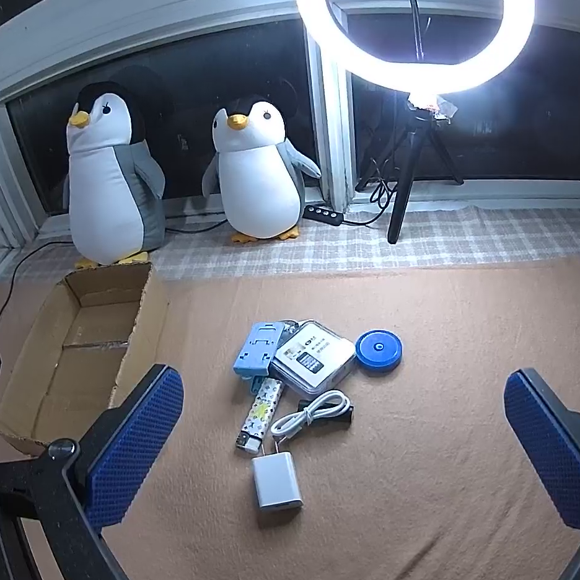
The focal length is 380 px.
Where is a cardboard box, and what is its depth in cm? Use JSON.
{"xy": [90, 347], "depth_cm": 41.4}
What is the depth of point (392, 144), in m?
0.549
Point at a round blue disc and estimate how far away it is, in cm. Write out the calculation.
Pixel: (379, 349)
Edges: (355, 351), (401, 351)
Span in the image = 401 - 355 = 46 px
Physical span ≈ 4.8 cm
Depth = focal length · physical span / span in the image = 380 · 4.8 / 46 = 39.7 cm
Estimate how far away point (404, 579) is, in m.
0.217
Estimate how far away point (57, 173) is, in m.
0.628
